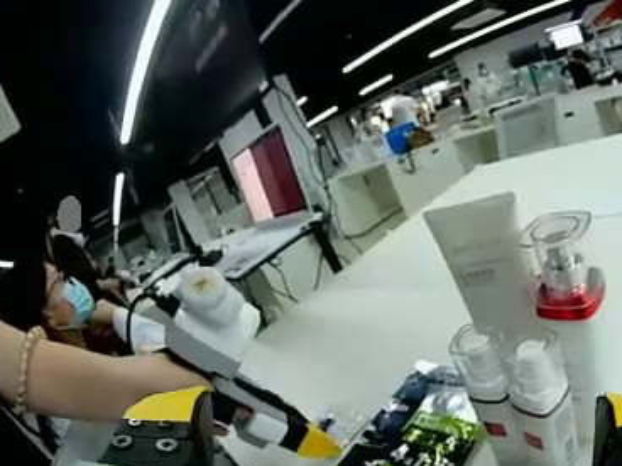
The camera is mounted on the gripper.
Tell me the distance from the viewpoint to the surface at (294, 184).

Its depth is about 85.1 centimeters.

Along the viewing direction, how far away is the surface at (401, 289)?

It's roughly 57.6 centimeters from the lens.

Depth ordering question: the surface at (448, 166) in front of the surface at (463, 353) relative to the camera?

no

need distance the surface at (230, 43) to the surface at (448, 166)

It comes to 235.4 centimeters.

What is the depth value of the surface at (325, 443)?

I'd say 27.2 centimeters.

Need the closer of the surface at (514, 277) and the surface at (230, 43) to the camera.

That's the surface at (514, 277).

